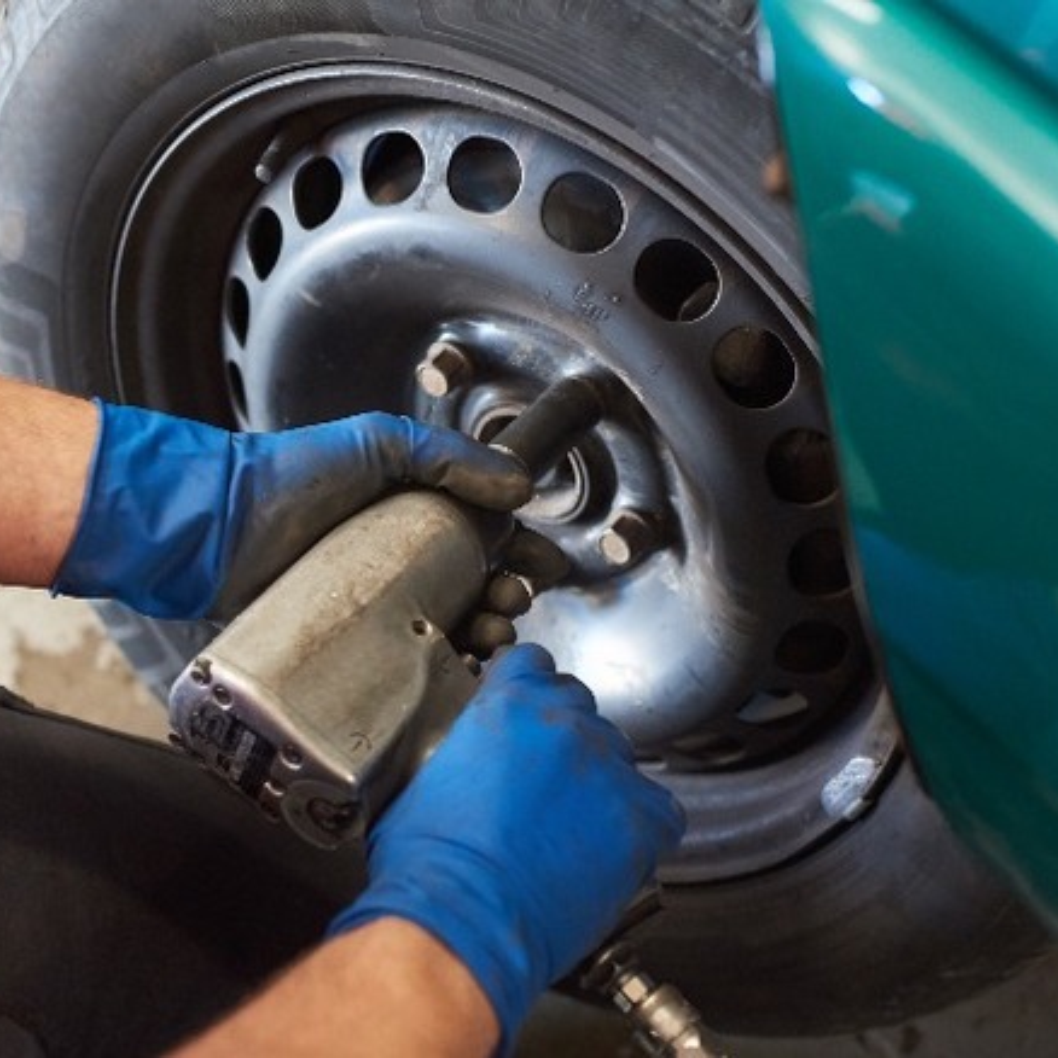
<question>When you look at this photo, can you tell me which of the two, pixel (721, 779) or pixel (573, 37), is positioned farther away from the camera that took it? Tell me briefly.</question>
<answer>The more distant is pixel (721, 779).</answer>
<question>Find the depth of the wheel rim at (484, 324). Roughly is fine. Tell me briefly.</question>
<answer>109 cm, roughly.</answer>
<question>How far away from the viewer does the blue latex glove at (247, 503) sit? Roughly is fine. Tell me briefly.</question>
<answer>I'd estimate 103 cm.</answer>
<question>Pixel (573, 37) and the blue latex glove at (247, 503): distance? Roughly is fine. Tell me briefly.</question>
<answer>About 22 cm apart.</answer>
